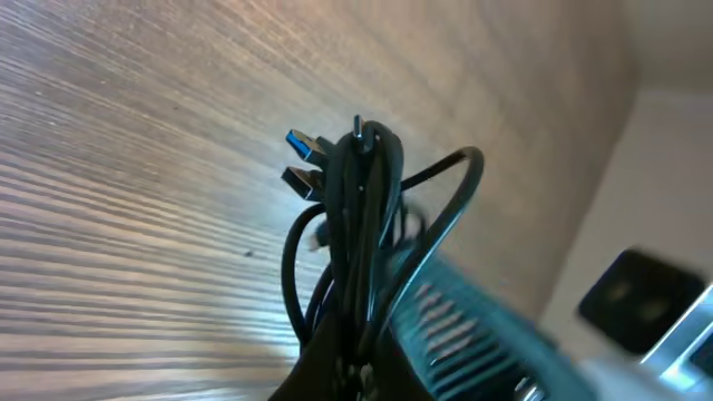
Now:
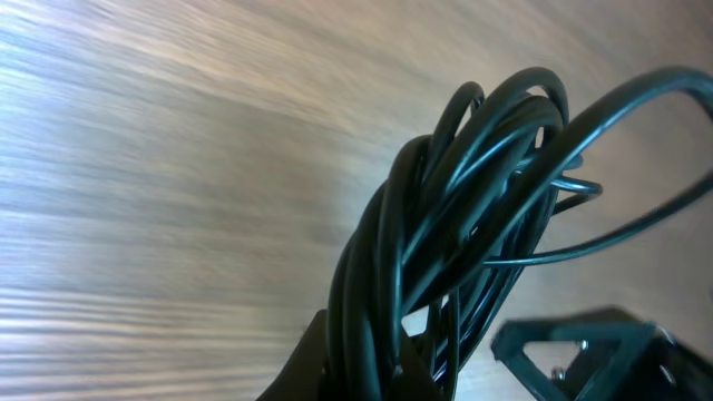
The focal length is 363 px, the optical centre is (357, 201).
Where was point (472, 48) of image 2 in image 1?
out of view
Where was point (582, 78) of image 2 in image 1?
[481, 60]
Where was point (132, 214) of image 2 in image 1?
out of view
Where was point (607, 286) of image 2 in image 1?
[467, 258]
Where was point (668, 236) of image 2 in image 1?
[522, 227]
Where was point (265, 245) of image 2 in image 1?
[123, 115]
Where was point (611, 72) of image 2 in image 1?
[505, 65]
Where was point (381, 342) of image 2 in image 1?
on the gripper
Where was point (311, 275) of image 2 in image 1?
[174, 165]
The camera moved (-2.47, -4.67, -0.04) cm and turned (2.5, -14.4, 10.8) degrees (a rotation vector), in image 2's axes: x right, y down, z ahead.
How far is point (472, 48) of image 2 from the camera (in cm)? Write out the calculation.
In image 1: out of view, so can't triangulate
Depth by eye ≈ 28.9 cm
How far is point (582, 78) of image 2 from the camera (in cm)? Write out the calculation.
In image 1: (481, 60)
Lens distortion: small
With the camera's turn undone = (481, 60) rotated by (-2.5, 14.4, -10.8) degrees = (559, 31)
Parallax in y = 31 - 78 = -47 px
Pixels from centre = 31 - 201 = -170 px
Depth = (focal length · move down - pixels from centre · move ahead) / parallax = (363 · (-4.67) - (-170) · (-0.04)) / (-47) = (-1695.21 - 6.8) / (-47) = -1702.01 / (-47) = 36.2 cm
